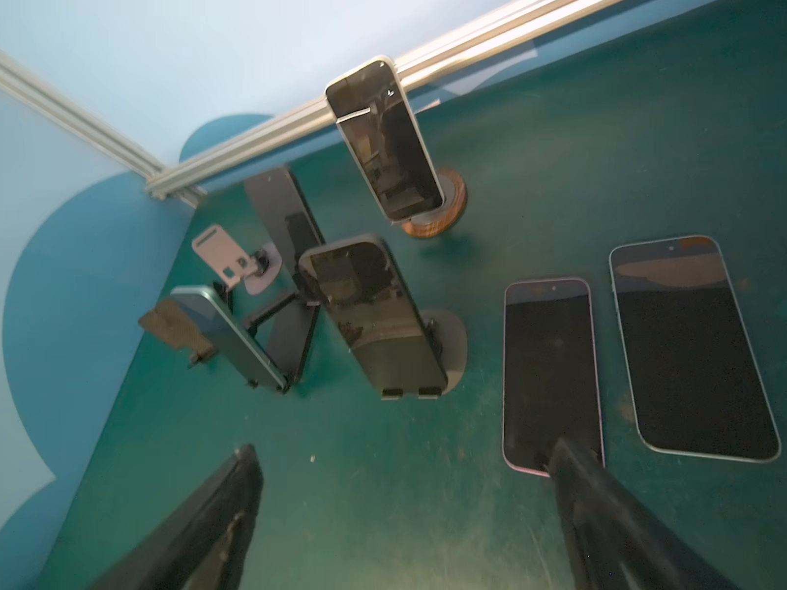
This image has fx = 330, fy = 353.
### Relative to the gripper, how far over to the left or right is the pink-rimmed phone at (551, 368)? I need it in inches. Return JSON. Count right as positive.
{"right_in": 5.1}

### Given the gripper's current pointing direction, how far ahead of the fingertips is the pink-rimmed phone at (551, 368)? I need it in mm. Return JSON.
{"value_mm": 149}

